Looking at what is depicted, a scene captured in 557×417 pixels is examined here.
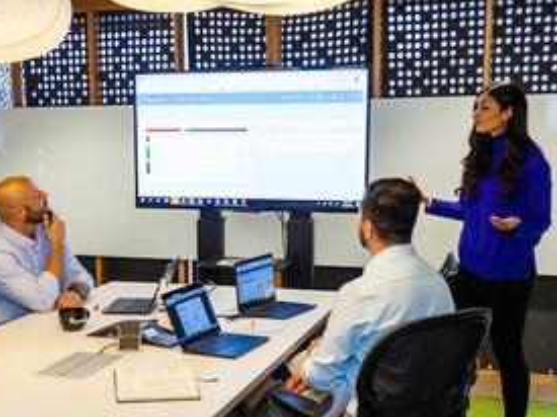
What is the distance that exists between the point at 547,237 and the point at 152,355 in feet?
8.68

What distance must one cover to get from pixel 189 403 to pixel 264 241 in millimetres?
2521

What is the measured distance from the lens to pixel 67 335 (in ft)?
8.96

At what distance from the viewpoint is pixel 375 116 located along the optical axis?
4438 millimetres

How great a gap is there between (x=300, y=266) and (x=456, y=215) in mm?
839

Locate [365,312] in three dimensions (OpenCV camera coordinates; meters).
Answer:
(0.25, 0.31, 2.29)

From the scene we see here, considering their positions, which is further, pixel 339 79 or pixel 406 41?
pixel 406 41

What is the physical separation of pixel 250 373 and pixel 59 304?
3.28 ft

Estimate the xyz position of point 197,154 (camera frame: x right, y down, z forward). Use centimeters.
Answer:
(-44, -29, 394)

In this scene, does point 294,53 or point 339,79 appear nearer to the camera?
point 339,79

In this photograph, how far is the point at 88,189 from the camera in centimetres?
476

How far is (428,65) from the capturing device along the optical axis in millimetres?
4546

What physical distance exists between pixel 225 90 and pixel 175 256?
1.31 m

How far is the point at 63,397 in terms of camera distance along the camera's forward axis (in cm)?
212

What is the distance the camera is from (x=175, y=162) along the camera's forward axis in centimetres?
397

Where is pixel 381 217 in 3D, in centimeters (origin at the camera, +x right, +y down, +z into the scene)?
(31, 2, 240)

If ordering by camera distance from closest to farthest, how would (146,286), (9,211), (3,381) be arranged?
1. (3,381)
2. (9,211)
3. (146,286)

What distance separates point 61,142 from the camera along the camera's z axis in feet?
15.6

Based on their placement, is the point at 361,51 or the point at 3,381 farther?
the point at 361,51

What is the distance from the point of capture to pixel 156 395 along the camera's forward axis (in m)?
2.12

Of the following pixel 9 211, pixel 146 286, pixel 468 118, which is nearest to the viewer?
pixel 9 211

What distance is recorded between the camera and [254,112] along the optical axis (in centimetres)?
385

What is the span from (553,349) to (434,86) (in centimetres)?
165
